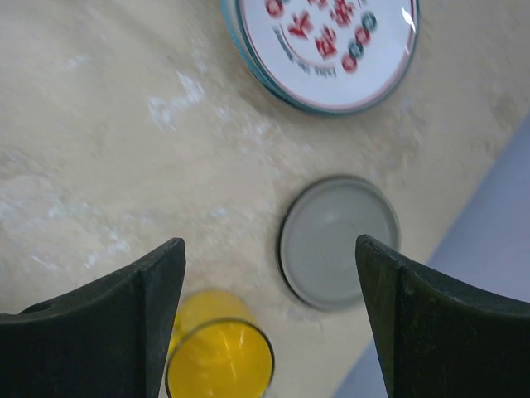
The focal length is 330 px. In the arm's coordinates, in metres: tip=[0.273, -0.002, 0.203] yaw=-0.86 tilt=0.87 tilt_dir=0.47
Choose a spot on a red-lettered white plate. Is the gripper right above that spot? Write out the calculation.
Red-lettered white plate: at (335, 54)
Where the gripper would land: (219, 209)
Error right in the picture: about 0.118 m
Error up in the picture: about 0.160 m
Picture right, in the arm's axes = (cos(yaw), sin(yaw)) = (cos(-0.86), sin(-0.86)) = (0.652, -0.758)
Picture up, in the arm's axes = (-sin(yaw), cos(yaw)) = (0.758, 0.652)
Move = error right * picture right + error up * picture up = 0.118 * (0.652, -0.758) + 0.160 * (0.758, 0.652) = (0.198, 0.015) m
Target = tip + move = (0.273, -0.002) + (0.198, 0.015) = (0.471, 0.013) m
Distance to move = sqrt(0.198^2 + 0.015^2) = 0.199 m
Lined up (within 0.02 m)? 0.199 >= 0.02, so no
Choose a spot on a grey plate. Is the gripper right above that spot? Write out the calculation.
Grey plate: at (339, 209)
Where the gripper would land: (219, 209)
Error right in the picture: about 0.129 m
Error up in the picture: about -0.002 m
Picture right, in the arm's axes = (cos(yaw), sin(yaw)) = (cos(-0.86), sin(-0.86)) = (0.652, -0.758)
Picture up, in the arm's axes = (-sin(yaw), cos(yaw)) = (0.758, 0.652)
Move = error right * picture right + error up * picture up = 0.129 * (0.652, -0.758) + (-0.002) * (0.758, 0.652) = (0.083, -0.099) m
Target = tip + move = (0.273, -0.002) + (0.083, -0.099) = (0.356, -0.101) m
Distance to move = sqrt(0.083^2 + (-0.099)^2) = 0.129 m
Lined up (within 0.02 m)? 0.129 >= 0.02, so no
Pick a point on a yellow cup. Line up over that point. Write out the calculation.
Yellow cup: at (221, 358)
Where the gripper would land: (219, 209)
Error right in the picture: about -0.009 m
Error up in the picture: about -0.122 m
Picture right, in the arm's axes = (cos(yaw), sin(yaw)) = (cos(-0.86), sin(-0.86)) = (0.652, -0.758)
Picture up, in the arm's axes = (-sin(yaw), cos(yaw)) = (0.758, 0.652)
Move = error right * picture right + error up * picture up = -0.009 * (0.652, -0.758) + (-0.122) * (0.758, 0.652) = (-0.098, -0.073) m
Target = tip + move = (0.273, -0.002) + (-0.098, -0.073) = (0.175, -0.075) m
Distance to move = sqrt((-0.098)^2 + (-0.073)^2) = 0.122 m
Lined up already (within 0.02 m)? 0.122 >= 0.02, so no
